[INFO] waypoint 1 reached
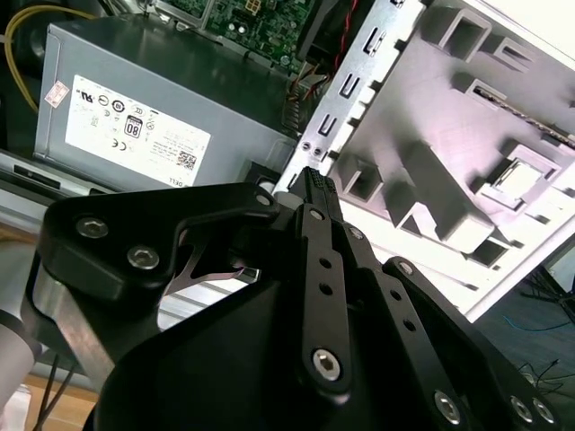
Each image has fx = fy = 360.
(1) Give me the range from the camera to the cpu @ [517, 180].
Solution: 0.362 metres.
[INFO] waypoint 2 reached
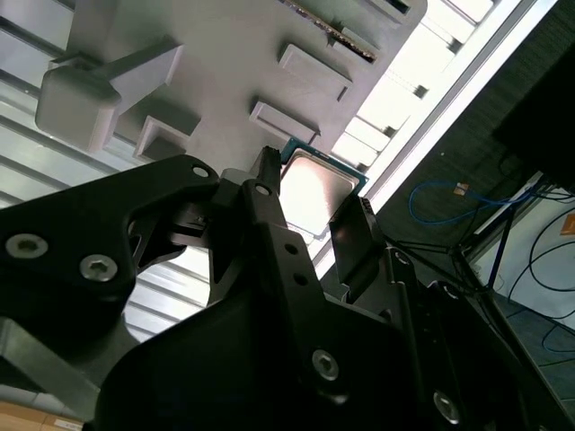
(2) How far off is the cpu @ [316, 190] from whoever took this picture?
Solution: 0.152 metres.
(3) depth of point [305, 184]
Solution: 0.150 metres.
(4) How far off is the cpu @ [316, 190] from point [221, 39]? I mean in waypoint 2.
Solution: 0.173 metres.
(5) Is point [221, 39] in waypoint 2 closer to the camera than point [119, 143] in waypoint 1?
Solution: No.
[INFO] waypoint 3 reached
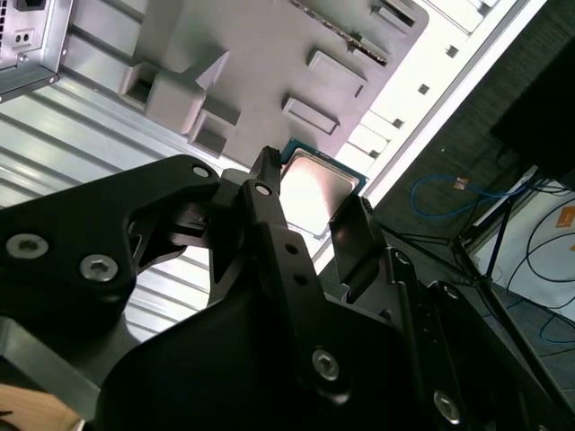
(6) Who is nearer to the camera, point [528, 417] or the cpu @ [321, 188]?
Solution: Point [528, 417].
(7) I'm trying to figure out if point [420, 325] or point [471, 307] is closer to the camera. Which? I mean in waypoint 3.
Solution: Point [420, 325].
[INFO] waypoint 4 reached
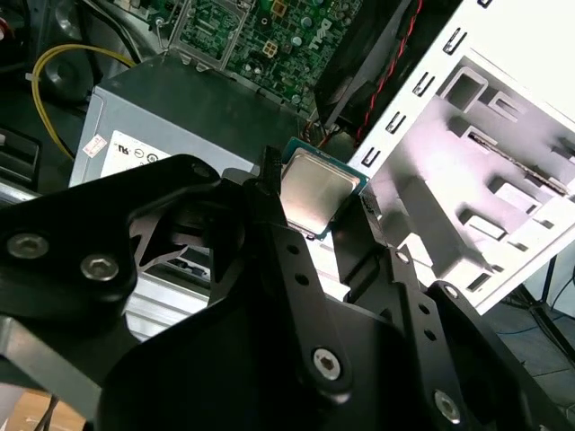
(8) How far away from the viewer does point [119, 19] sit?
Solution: 0.302 metres.
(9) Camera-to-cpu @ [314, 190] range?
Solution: 0.149 metres.
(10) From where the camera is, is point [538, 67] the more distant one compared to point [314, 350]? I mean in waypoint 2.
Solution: Yes.
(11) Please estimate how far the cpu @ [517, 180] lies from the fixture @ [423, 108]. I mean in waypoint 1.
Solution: 0.127 metres.
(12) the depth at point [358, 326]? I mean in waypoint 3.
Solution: 0.084 metres.
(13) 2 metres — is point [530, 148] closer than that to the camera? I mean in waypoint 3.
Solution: Yes.
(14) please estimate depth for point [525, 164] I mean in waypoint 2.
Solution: 1.248 metres.
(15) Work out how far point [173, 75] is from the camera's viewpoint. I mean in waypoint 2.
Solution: 0.275 metres.
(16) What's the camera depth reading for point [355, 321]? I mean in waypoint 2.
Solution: 0.085 metres.
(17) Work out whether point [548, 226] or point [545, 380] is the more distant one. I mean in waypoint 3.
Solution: Point [548, 226].
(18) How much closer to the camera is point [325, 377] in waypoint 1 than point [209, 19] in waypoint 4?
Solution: 0.234 metres.
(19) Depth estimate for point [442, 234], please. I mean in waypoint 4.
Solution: 0.303 metres.
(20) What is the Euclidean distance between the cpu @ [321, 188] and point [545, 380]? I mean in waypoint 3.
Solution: 1.089 metres.
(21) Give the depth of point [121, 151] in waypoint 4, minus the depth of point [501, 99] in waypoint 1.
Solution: -0.102 metres.
